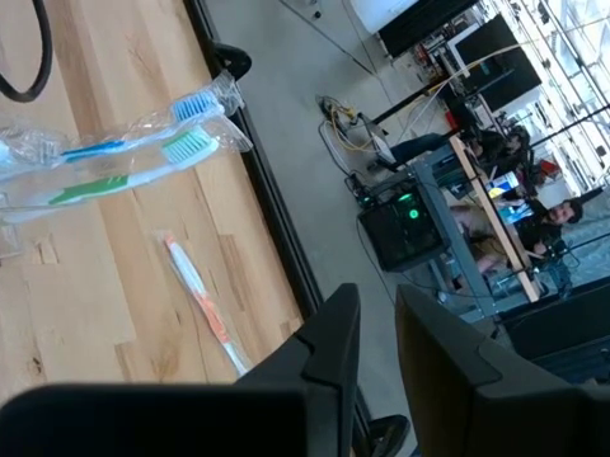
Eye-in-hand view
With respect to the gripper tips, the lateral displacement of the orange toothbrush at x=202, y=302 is 5.7 inches to the left.
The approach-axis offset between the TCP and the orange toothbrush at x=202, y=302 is 10.1 inches.
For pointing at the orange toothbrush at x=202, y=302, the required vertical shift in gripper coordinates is down.
